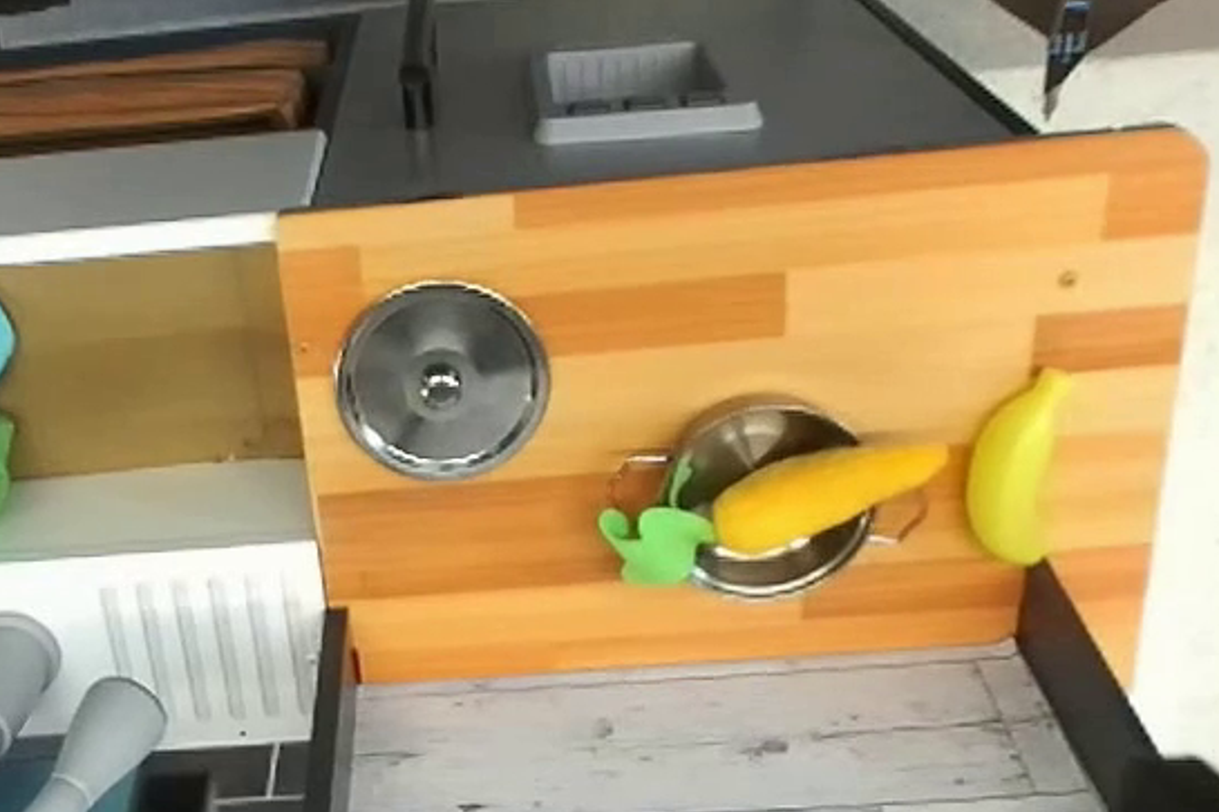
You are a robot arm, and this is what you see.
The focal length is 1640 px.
1. Seen from the camera, in which direction would pushing the round metal lid sideways never bring it nearer to the yellow banana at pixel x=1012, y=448: left or right?
left
2. Copying the photo's arrangement of the yellow banana and the round metal lid onto a shelf, which side would the round metal lid occupy, right or left?
left
